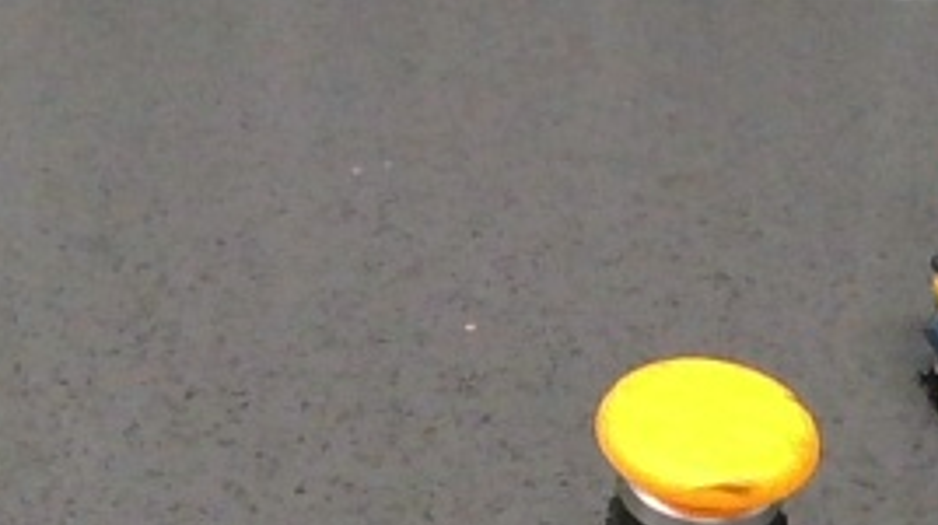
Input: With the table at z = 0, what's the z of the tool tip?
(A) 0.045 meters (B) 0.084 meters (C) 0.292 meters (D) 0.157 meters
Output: (D) 0.157 meters
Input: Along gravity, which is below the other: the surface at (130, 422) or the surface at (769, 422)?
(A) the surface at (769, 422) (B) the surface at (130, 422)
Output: (B) the surface at (130, 422)
